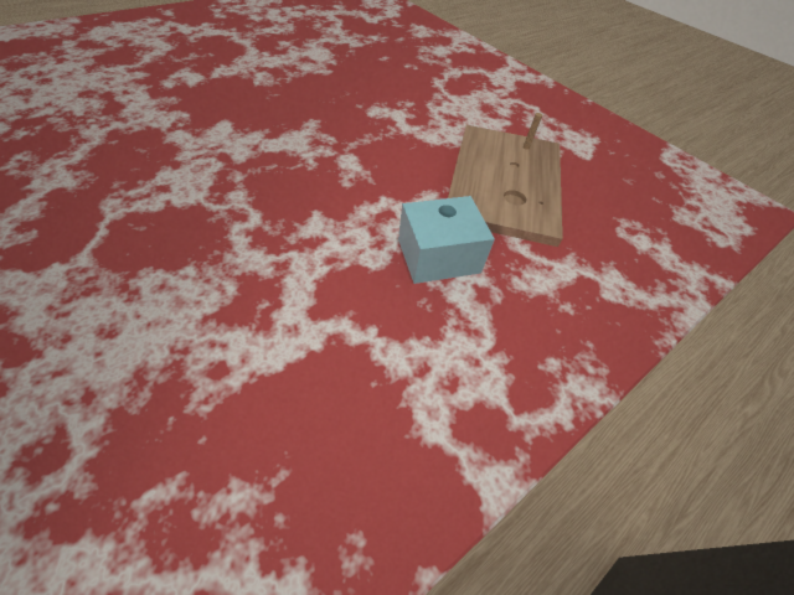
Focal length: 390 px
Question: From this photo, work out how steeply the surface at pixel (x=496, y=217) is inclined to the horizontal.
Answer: About 2 deg

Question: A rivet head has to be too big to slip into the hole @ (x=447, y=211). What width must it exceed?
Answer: About 0.015 metres

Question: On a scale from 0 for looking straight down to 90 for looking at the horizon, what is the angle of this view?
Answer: About 37 deg

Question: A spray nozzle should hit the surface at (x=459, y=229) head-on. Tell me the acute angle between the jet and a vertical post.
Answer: About 0 deg

